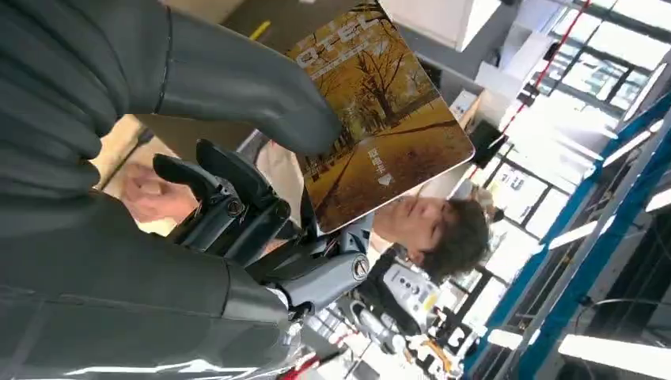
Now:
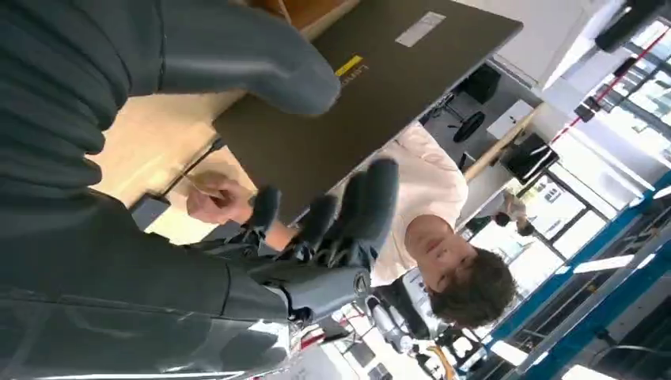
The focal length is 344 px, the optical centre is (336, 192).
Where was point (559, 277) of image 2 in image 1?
[537, 256]
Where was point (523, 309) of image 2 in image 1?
[510, 294]
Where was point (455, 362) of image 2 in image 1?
[450, 352]
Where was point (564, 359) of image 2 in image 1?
[556, 333]
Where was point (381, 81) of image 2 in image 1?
[289, 34]
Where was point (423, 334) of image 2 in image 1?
[414, 329]
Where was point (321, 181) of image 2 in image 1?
[239, 130]
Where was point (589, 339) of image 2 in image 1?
[574, 308]
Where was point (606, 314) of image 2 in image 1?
[584, 281]
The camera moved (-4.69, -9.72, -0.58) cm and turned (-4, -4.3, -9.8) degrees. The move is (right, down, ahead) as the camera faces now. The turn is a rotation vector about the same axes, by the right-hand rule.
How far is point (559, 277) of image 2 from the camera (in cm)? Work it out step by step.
In image 1: (537, 256)
Lens distortion: small
Without the rotation = (537, 256) rotated by (4, 4.3, 9.8) degrees = (557, 270)
Disparity in y = 270 − 277 = -7 px, too small to triangulate
Estimated depth ≈ 532.4 cm
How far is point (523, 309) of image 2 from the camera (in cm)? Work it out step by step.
In image 1: (510, 294)
Lens distortion: small
Without the rotation = (510, 294) rotated by (4, 4.3, 9.8) degrees = (521, 303)
Disparity in y = 303 − 309 = -6 px, too small to triangulate
Estimated depth ≈ 538.2 cm
